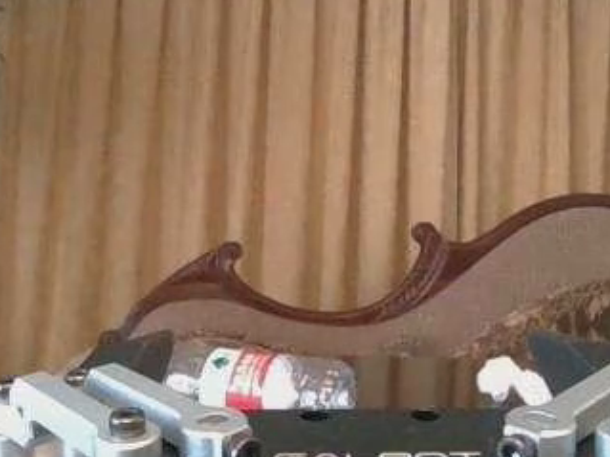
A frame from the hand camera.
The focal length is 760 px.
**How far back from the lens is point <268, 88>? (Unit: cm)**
Point <268, 88> sits about 266.0 centimetres away.

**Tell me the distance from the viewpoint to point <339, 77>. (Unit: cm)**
I'd say 267.0 centimetres.

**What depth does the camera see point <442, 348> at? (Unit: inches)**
It's roughly 81.6 inches from the lens.

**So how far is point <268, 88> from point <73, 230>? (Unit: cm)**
Best guess: 84.1 centimetres.

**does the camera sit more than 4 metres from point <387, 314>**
No.

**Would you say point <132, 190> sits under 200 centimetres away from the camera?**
No.

